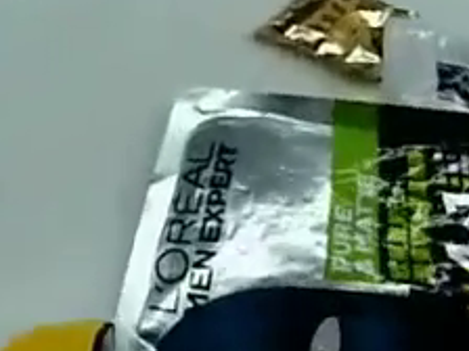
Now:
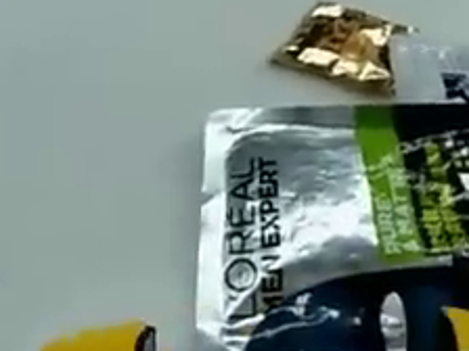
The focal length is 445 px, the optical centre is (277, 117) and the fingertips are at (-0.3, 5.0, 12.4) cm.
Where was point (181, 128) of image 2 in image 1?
[153, 99]
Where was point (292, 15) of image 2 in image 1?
out of view
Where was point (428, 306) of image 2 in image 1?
[371, 336]
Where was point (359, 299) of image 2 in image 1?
[291, 317]
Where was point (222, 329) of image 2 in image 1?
[140, 320]
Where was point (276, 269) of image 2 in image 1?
[208, 266]
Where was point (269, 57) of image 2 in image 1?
[253, 30]
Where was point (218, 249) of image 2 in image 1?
[156, 235]
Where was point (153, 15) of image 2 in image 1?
out of view
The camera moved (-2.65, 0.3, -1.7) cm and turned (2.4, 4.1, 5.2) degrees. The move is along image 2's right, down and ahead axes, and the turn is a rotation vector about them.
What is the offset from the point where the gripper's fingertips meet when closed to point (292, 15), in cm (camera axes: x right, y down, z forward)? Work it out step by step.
Same point in image 1: out of view, so can't triangulate
Depth by eye ≈ 25.6 cm
Right of the camera = (x - centre x) * depth / focal length = (292 - 277) * 25.6 / 445 = 0.9 cm
Down from the camera = (y - centre y) * depth / focal length = (15 - 117) * 25.6 / 445 = -5.9 cm
From the fingertips = (right, down, depth) - fingertips = (0.9, -5.9, 25.6) - (-0.3, 5.0, 12.4) = (1.2, -10.9, 13.2) cm
Is that point where the fingertips would close? no
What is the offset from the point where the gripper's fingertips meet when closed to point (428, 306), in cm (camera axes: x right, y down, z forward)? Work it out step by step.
Same point in image 1: (371, 336)
Lens distortion: too large to triangulate
Depth by eye ≈ 14.0 cm
Right of the camera ≈ 5.3 cm
Down from the camera ≈ 6.6 cm
From the fingertips = (right, down, depth) - fingertips = (5.3, 6.6, 14.0) - (-0.3, 5.0, 12.4) = (5.6, 1.6, 1.6) cm
Is that point where the fingertips would close? no
